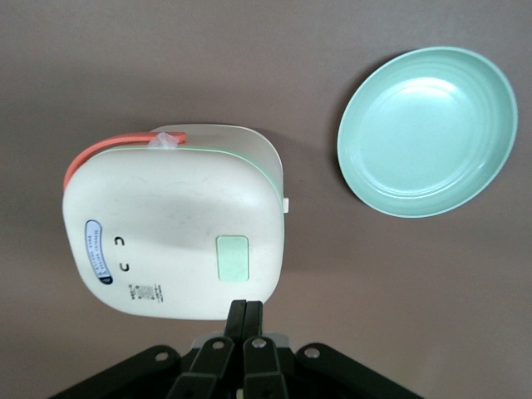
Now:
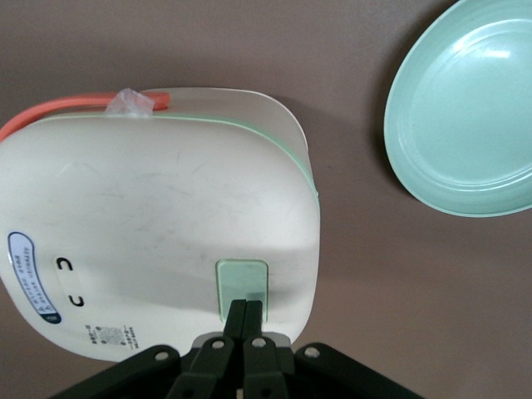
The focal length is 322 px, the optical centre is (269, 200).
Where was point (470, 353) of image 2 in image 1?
[425, 334]
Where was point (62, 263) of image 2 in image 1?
[118, 240]
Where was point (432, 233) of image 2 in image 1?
[384, 232]
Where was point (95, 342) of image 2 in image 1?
[133, 297]
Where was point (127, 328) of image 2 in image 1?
[157, 286]
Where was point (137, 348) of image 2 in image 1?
[162, 302]
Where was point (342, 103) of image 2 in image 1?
[308, 133]
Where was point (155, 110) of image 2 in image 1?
[178, 144]
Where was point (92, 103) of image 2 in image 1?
[138, 139]
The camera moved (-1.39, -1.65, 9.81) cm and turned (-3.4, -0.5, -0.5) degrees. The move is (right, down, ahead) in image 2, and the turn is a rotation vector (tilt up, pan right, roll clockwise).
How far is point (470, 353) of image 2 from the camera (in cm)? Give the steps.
Same point in image 1: (425, 334)
Lens distortion: small
With the camera's turn undone = (425, 334) rotated by (3.4, 0.5, 0.5) degrees = (424, 314)
Disparity in x = 424 - 470 = -46 px
Pixels from centre = 424 - 269 = 155 px
Depth = (focal length × move right - pixels from centre × move ahead) / disparity = (322 × (-1.39) - 155 × 9.81) / (-46) = (-447.58 - 1520.55) / (-46) = -1968.13 / (-46) = 42.8 cm
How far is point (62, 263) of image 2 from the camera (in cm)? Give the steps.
Same point in image 1: (118, 240)
Lens distortion: small
With the camera's turn undone = (118, 240) rotated by (3.4, 0.5, 0.5) degrees = (122, 219)
Disparity in x = 122 - 62 = 60 px
Pixels from centre = 122 - 269 = -147 px
Depth = (focal length × move right - pixels from centre × move ahead) / disparity = (322 × (-1.39) - (-147) × 9.81) / 60 = (-447.58 - (-1442.07)) / 60 = 994.49 / 60 = 16.6 cm
